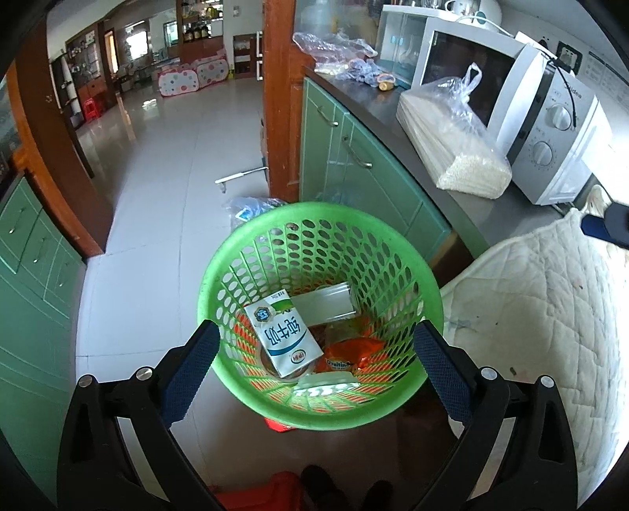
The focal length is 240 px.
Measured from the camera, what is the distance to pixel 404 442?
672mm

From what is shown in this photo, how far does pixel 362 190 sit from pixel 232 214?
33.86 inches

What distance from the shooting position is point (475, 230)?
247 millimetres

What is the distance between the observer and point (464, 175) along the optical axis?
25.8 cm

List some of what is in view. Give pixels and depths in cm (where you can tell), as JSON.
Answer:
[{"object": "green basket", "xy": [427, 275], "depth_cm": 27.3}, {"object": "clear lid", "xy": [324, 383]}]

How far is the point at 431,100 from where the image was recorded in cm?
28.4

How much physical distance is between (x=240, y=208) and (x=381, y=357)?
38.58 inches

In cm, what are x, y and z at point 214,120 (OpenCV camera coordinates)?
(-99.7, -129.7, 194.5)

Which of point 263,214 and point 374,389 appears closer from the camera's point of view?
point 374,389

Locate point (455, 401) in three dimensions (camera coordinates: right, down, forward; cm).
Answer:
(4.9, 5.2, 6.4)

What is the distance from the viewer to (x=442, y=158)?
26.5 centimetres

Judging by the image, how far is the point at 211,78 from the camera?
106.85 inches

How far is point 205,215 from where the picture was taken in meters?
1.226

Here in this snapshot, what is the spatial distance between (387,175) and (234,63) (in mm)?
4095

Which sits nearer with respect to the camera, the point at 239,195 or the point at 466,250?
the point at 466,250

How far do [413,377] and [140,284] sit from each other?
1.215 meters

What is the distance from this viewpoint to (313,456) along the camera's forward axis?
64.2 centimetres

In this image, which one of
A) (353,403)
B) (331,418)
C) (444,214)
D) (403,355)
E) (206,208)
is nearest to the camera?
(331,418)
